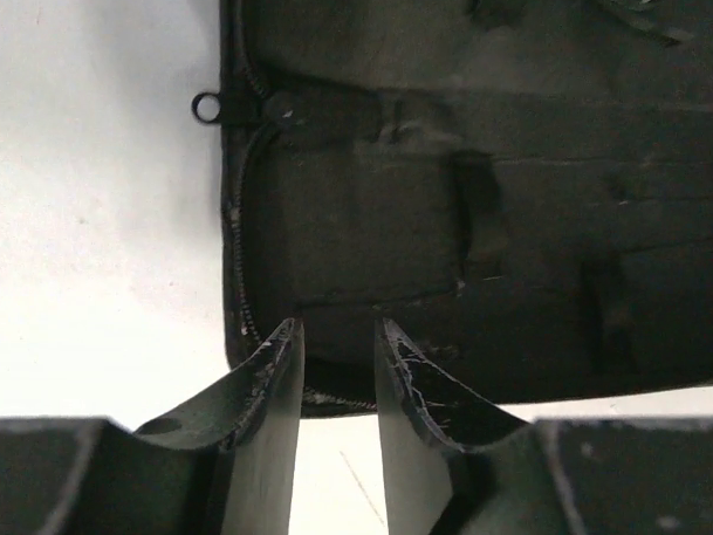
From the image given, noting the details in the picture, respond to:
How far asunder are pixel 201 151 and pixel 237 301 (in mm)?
50

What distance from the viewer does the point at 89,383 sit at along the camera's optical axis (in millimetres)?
182

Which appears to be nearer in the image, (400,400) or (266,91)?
(400,400)

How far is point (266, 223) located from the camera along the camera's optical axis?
0.160m

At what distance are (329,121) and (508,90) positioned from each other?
63mm

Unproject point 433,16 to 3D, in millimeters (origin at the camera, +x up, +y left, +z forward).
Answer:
(79, -24, 159)

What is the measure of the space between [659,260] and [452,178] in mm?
98

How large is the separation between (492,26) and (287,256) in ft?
0.324

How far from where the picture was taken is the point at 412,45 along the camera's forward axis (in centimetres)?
16.1

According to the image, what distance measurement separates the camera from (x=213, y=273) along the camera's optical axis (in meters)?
0.178

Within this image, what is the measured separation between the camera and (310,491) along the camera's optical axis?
0.223m

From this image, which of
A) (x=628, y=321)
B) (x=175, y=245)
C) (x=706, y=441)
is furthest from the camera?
(x=628, y=321)

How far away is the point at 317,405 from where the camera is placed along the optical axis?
16.3 cm

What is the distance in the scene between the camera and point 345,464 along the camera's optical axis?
0.222m

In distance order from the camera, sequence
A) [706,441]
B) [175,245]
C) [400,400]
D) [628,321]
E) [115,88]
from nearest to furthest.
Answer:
[706,441], [400,400], [115,88], [175,245], [628,321]

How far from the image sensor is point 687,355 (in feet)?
0.667

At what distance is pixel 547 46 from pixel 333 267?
0.335 feet

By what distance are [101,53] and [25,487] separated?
150 mm

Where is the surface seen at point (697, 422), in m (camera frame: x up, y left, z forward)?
(-0.010, -0.023, 0.034)

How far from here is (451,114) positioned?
0.170m

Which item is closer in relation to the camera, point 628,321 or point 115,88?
point 115,88

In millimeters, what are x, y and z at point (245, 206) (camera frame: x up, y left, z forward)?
(19, 35, 155)

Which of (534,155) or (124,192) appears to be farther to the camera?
(534,155)
